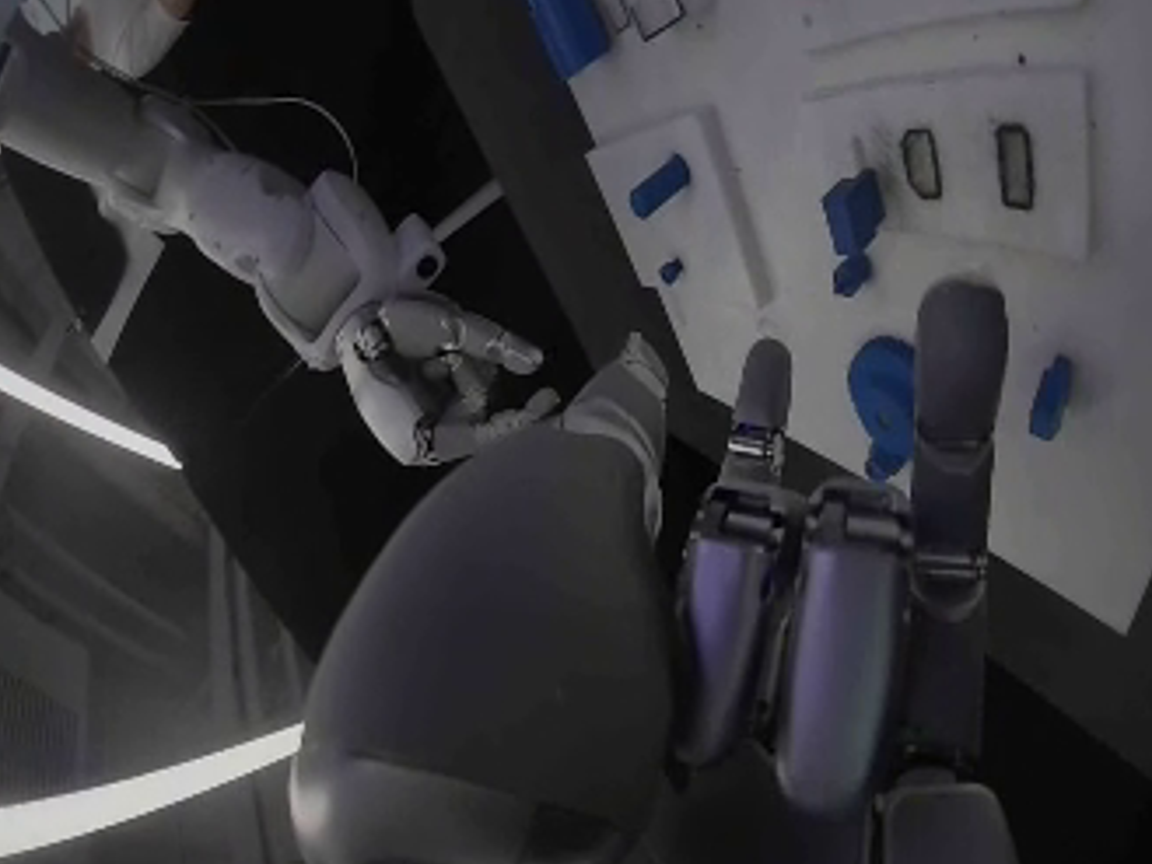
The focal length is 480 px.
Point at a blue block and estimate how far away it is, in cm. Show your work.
Position in the image: (856, 211)
Opposite edges: (847, 181), (864, 249)
Apparent span = √((864 - 847)² + (249 - 181)²) = 70 px
Physical span ≈ 2.3 cm
Depth = focal length · physical span / apparent span = 480 · 2.3 / 70 = 15.8 cm
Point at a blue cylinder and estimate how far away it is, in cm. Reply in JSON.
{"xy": [667, 180], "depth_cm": 25.4}
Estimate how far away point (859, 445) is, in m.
0.29
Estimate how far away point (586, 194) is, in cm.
42.1
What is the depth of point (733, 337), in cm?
35.0
